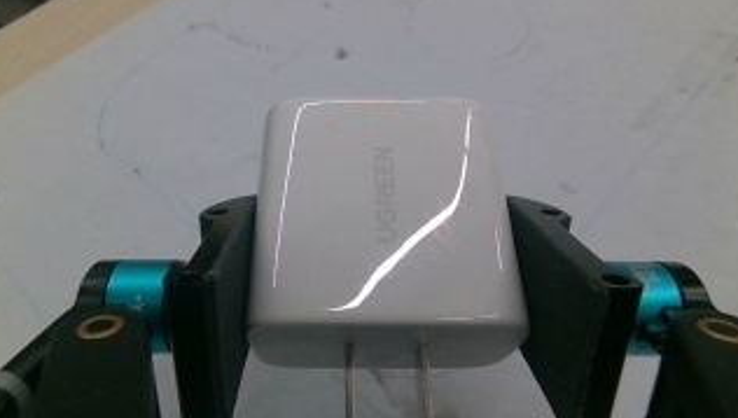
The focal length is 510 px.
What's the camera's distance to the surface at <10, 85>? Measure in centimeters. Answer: 21.0 centimeters
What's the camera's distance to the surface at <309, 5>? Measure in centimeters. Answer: 22.6 centimeters
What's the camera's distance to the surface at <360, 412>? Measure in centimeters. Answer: 13.1 centimeters
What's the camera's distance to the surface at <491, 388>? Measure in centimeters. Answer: 13.5 centimeters
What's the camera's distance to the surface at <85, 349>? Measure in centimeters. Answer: 6.1 centimeters
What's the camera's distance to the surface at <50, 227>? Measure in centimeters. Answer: 16.5 centimeters
